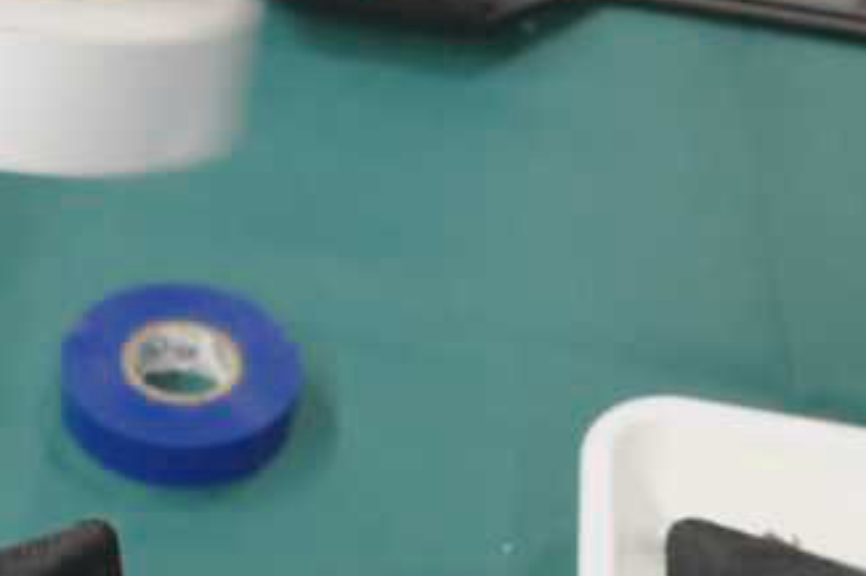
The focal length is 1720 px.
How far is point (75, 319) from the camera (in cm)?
52.1
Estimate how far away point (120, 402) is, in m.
0.500
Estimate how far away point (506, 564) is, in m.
0.503
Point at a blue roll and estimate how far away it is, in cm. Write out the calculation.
Pixel: (181, 378)
Edge pixels: (62, 384), (301, 384)
Span in the image = 301 − 62 = 239 px
Real span ≈ 7.0 cm
Distance from the camera = focal length × real span ÷ span in the image = 1720 × 7.0 ÷ 239 = 50.4 cm
